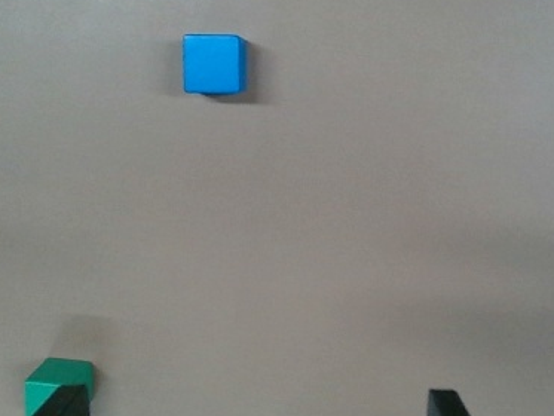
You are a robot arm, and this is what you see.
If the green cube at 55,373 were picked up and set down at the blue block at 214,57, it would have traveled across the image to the right.
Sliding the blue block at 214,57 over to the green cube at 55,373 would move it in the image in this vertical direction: down.
